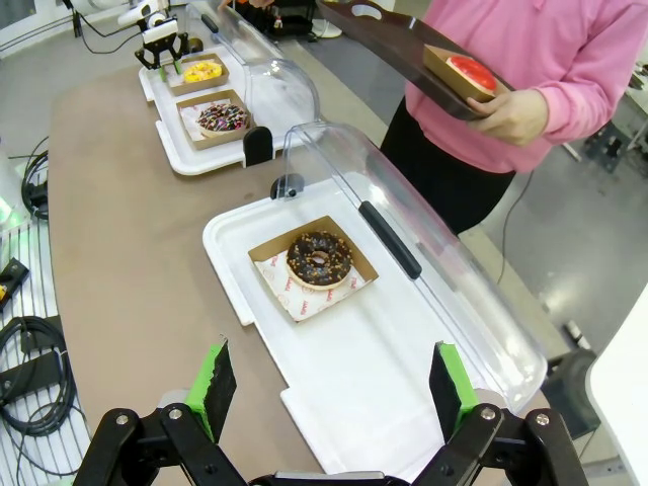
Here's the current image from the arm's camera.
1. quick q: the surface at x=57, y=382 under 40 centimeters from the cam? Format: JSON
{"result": false}
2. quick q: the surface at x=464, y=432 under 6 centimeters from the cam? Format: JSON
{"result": false}
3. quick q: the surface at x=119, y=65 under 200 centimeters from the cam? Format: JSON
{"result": false}
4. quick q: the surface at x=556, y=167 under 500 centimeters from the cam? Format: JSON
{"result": true}
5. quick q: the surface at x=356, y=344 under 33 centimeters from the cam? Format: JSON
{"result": false}
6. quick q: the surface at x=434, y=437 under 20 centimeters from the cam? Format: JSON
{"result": false}
